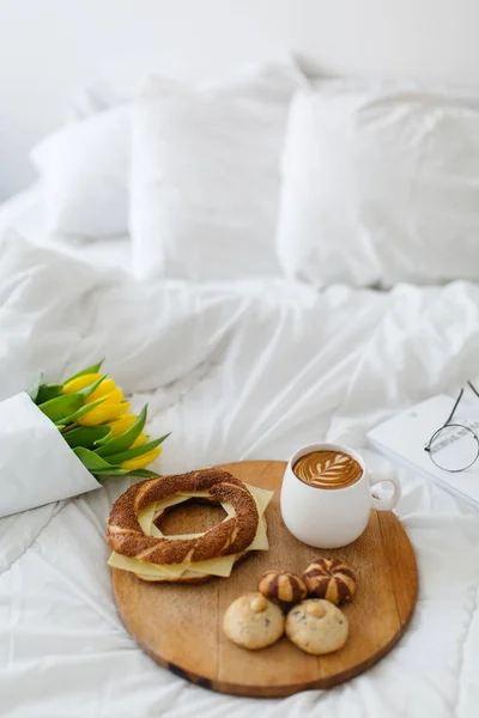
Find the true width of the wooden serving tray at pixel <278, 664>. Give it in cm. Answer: Maybe 29.5cm.
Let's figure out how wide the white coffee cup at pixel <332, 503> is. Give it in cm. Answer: Close to 12.6cm.
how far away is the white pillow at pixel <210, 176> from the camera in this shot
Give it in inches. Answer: Roughly 79.3in.
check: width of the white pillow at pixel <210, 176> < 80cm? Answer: Yep
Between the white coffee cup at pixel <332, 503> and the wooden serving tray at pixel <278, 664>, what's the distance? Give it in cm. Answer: 18.0cm or so.
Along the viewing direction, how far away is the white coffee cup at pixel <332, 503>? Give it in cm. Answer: About 119.6cm.
